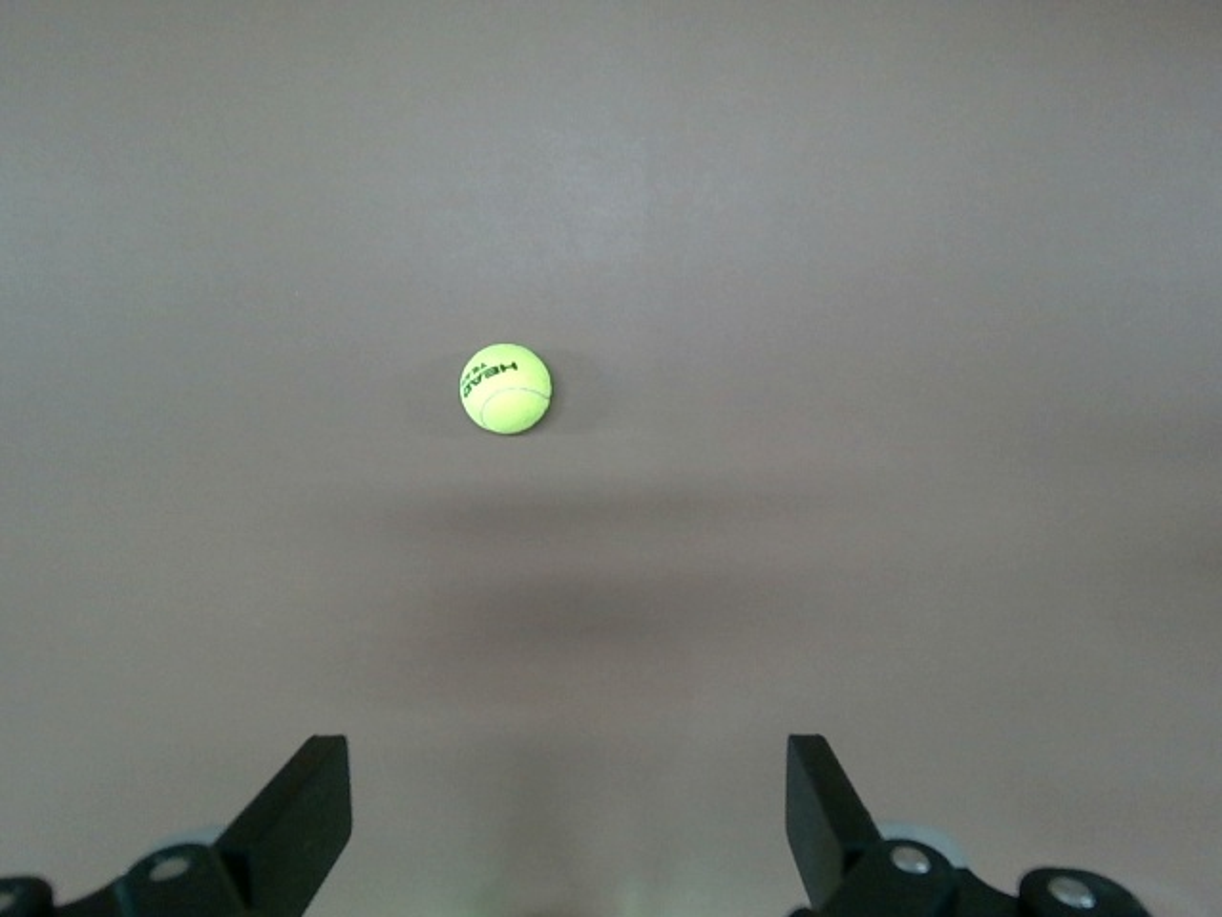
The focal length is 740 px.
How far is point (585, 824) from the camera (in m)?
0.66
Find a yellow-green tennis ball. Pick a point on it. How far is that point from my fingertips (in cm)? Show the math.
Where the fingertips would meet: at (570, 746), depth ≈ 16.4 cm
Yellow-green tennis ball: at (506, 381), depth ≈ 52.3 cm
Ahead = object depth − fingertip depth = 52.3 − 16.4 = 35.9 cm
Right of the fingertips ≈ -6.7 cm
Down from the fingertips ≈ -12.3 cm
Total distance = √(ahead² + right² + down²) = √(35.9² + (-6.7)² + (-12.3)²) = 38.5 cm
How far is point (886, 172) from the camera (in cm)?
55.3
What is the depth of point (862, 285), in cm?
56.9
